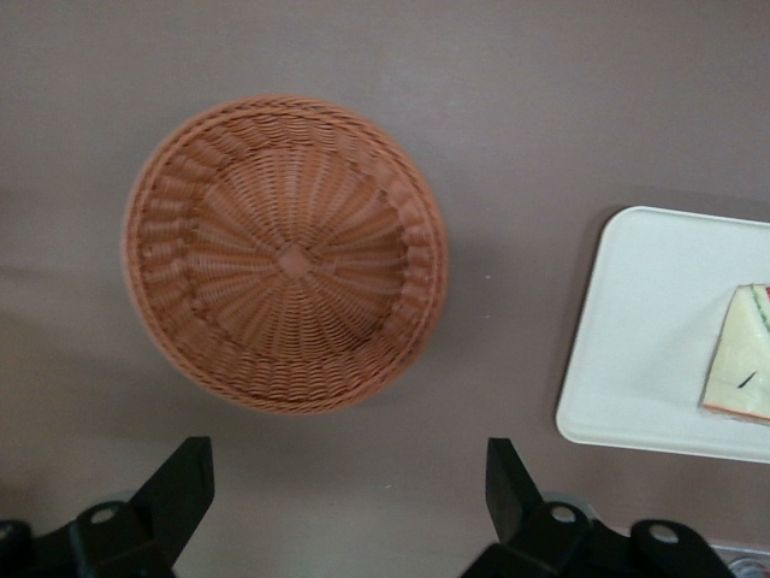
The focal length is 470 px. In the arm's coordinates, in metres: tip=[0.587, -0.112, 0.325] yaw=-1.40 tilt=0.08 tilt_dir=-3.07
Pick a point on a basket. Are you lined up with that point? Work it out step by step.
Basket: pixel (285, 253)
Where the gripper would land: (376, 270)
Error right in the image ≈ -0.090 m
Error up in the image ≈ 0.018 m
Image right, in the arm's axes = (cos(yaw), sin(yaw)) = (cos(-1.40), sin(-1.40)) = (0.170, -0.985)
Image up, in the arm's axes = (-sin(yaw), cos(yaw)) = (0.985, 0.170)
Move = error right × image right + error up × image up = -0.090 × (0.170, -0.985) + 0.018 × (0.985, 0.170) = (0.002, 0.092) m
Target = tip + move = (0.587, -0.112) + (0.002, 0.092) = (0.589, -0.020) m
Length of the move = √(0.002² + 0.092²) = 0.092 m
Lined up (within 0.02 m)? 0.092 ≥ 0.02, so no
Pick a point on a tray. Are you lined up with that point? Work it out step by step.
Tray: pixel (656, 337)
Where the gripper would land: (376, 270)
Error right in the image ≈ 0.299 m
Error up in the image ≈ -0.080 m
Image right, in the arm's axes = (cos(yaw), sin(yaw)) = (cos(-1.40), sin(-1.40)) = (0.170, -0.985)
Image up, in the arm's axes = (-sin(yaw), cos(yaw)) = (0.985, 0.170)
Move = error right × image right + error up × image up = 0.299 × (0.170, -0.985) + (-0.080) × (0.985, 0.170) = (-0.028, -0.308) m
Target = tip + move = (0.587, -0.112) + (-0.028, -0.308) = (0.559, -0.420) m
Length of the move = √((-0.028)² + (-0.308)²) = 0.309 m
Lined up (within 0.02 m)? 0.309 ≥ 0.02, so no
